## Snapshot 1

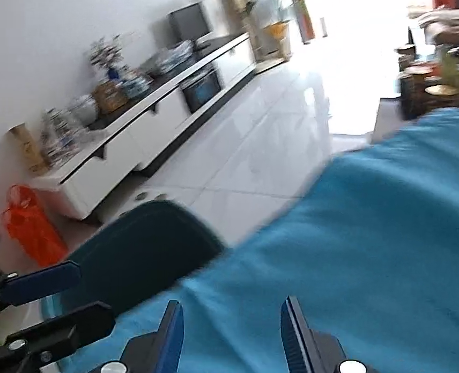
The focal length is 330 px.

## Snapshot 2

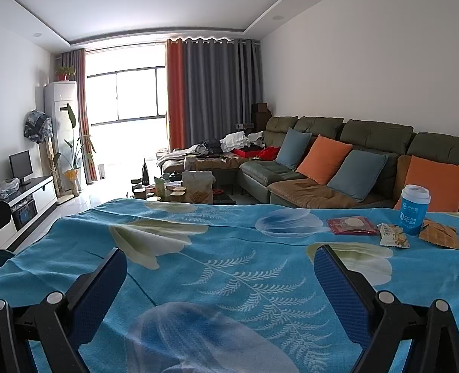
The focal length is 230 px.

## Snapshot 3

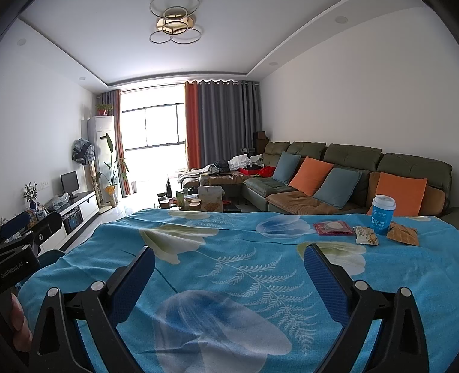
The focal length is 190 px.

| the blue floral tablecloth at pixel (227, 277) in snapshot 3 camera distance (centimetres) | 21.0 |
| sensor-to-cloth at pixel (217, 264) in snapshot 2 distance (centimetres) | 25.2 |
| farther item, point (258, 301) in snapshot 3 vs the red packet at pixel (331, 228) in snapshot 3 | red packet at pixel (331, 228) in snapshot 3 |
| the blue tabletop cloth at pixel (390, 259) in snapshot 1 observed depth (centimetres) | 16.2 |
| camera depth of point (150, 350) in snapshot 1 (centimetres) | 8.2 |
